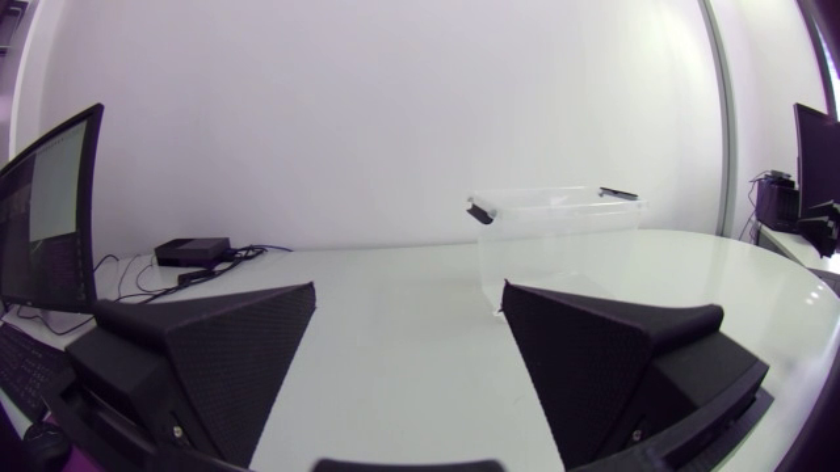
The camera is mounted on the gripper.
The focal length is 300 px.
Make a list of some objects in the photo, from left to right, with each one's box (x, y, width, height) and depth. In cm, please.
1. black power adapter box: [155, 237, 76, 32]; 65.5 cm
2. black cable: [232, 245, 36, 15]; 76.4 cm
3. clear plastic storage box: [469, 187, 178, 124]; 36.8 cm

